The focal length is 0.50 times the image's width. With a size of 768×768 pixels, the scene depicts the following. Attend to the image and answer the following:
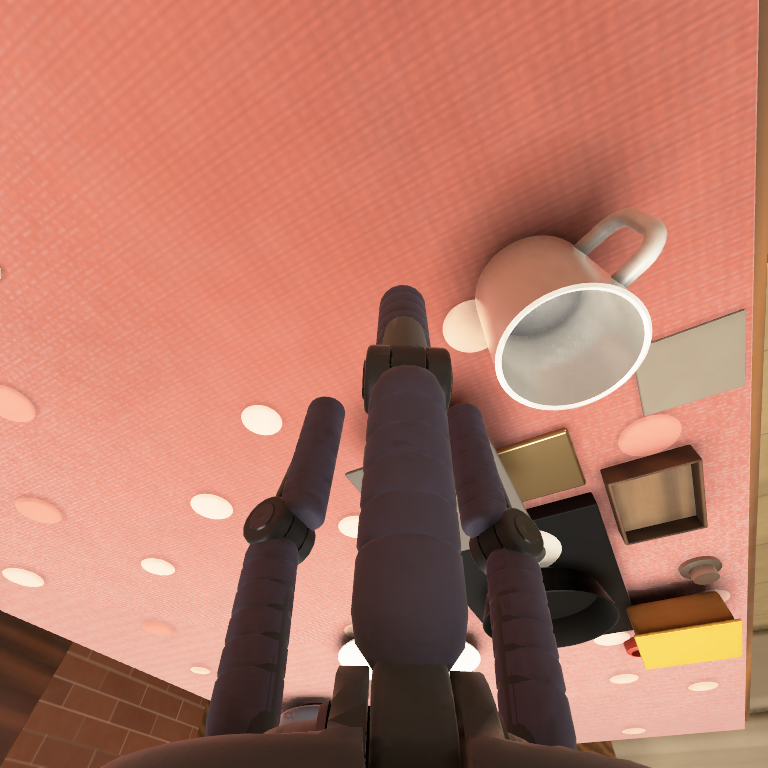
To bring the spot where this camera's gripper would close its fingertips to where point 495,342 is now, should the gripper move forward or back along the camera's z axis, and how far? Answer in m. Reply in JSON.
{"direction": "forward", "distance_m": 0.112}

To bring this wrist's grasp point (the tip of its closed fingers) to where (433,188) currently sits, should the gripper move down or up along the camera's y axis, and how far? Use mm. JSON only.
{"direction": "up", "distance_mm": 141}

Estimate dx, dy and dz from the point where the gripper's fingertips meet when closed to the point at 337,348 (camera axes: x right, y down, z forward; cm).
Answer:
(-4.6, -3.7, 22.3)

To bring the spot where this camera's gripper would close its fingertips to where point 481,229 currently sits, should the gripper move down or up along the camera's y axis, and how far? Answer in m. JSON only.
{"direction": "up", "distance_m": 0.118}

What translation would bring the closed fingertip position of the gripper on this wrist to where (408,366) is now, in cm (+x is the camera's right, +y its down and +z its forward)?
(0.0, -0.9, -6.1)

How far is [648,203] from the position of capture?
276mm

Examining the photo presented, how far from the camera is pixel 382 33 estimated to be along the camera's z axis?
226 mm

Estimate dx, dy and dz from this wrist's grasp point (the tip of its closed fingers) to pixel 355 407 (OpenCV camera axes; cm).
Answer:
(-3.3, 1.7, 26.4)

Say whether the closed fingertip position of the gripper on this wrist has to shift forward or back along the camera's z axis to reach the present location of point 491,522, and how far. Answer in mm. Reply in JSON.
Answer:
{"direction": "back", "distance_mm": 22}

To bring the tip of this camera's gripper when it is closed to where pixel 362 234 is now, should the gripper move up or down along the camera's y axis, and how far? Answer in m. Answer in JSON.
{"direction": "up", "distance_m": 0.116}

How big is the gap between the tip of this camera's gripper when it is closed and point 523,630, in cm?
7.0

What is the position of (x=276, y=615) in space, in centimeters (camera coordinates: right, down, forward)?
(-2.4, 5.2, 8.9)

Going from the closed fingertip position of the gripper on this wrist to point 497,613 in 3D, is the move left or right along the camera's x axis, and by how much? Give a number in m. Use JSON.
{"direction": "right", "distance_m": 0.022}

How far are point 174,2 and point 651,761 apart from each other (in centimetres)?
364.9

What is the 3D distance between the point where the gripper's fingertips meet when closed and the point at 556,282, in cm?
14.4

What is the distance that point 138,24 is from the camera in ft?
0.74

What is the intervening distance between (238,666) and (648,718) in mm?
1345

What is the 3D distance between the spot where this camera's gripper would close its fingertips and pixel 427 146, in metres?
0.21

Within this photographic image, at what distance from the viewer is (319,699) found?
0.95 meters

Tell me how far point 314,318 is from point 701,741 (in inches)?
128.37
